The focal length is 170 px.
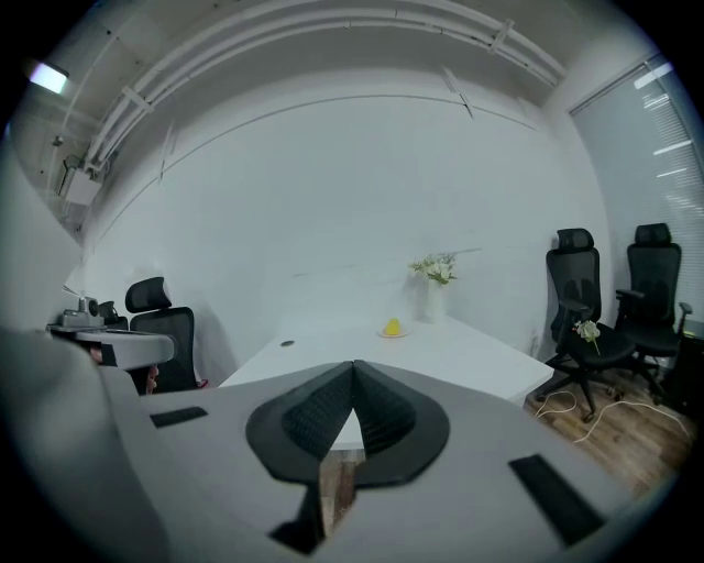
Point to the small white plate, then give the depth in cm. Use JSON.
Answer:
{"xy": [382, 333], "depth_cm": 73.1}

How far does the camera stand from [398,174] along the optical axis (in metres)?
0.802

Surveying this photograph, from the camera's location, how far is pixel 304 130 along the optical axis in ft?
2.601

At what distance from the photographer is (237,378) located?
1.482ft

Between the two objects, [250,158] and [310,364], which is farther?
[250,158]

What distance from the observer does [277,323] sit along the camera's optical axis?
0.865 meters

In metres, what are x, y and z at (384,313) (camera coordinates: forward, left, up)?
(0.850, -0.163, -0.175)

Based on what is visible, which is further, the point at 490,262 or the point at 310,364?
the point at 490,262

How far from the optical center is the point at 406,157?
794mm

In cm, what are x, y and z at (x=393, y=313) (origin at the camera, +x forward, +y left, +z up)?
(84.9, -21.0, -17.5)

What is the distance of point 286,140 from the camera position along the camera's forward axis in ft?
2.620

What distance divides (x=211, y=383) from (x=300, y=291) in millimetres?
1082

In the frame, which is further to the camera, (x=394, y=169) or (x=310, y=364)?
(x=394, y=169)

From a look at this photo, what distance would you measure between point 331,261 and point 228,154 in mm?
1062

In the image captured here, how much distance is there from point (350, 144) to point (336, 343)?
3.486ft

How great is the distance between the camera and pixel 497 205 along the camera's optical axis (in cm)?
79.1

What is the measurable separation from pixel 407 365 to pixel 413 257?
549mm

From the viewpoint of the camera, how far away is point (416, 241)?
82.1cm
